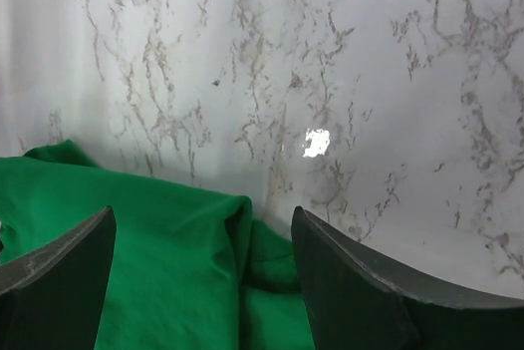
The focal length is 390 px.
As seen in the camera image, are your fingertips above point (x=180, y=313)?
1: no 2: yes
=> 2
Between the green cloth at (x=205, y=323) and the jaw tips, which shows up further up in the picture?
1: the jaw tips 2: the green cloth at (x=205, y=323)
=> 1
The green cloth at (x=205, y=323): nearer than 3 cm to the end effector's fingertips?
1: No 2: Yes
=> 1
